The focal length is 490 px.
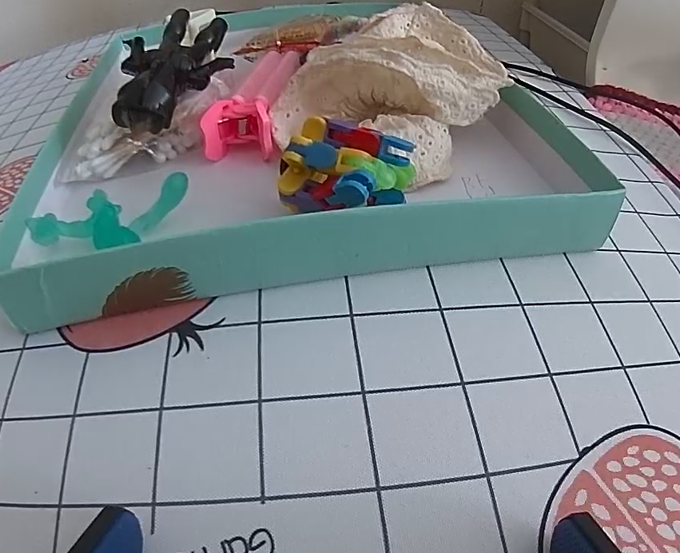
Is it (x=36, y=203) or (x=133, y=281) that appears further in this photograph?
(x=36, y=203)

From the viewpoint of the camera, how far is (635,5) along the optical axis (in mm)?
273

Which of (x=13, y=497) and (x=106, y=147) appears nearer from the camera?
(x=13, y=497)

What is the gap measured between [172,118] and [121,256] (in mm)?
104

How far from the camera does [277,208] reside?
0.642 ft

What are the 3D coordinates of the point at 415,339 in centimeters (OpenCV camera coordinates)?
(2.4, 1.9, 15.1)

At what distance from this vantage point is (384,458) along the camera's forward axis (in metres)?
0.121

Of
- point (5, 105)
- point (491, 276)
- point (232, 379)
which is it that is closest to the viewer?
point (232, 379)

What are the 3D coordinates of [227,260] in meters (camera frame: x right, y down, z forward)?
(-0.035, -0.006, 0.150)

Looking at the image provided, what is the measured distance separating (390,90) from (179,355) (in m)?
0.142

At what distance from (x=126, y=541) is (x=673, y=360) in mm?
180

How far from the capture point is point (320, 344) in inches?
5.86

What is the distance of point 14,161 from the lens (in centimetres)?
25.7

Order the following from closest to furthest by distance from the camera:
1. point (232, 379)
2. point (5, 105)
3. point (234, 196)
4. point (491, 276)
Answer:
point (232, 379) → point (491, 276) → point (234, 196) → point (5, 105)

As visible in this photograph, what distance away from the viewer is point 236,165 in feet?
0.725

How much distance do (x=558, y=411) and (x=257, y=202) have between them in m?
0.138

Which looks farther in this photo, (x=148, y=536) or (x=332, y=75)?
(x=332, y=75)

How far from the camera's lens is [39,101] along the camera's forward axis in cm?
33.4

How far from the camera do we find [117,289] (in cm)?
14.7

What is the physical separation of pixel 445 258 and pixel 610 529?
0.342 ft

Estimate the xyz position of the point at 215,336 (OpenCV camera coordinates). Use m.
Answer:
(-0.039, 0.018, 0.152)

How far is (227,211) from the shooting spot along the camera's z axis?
0.639ft

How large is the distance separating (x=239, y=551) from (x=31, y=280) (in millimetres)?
104
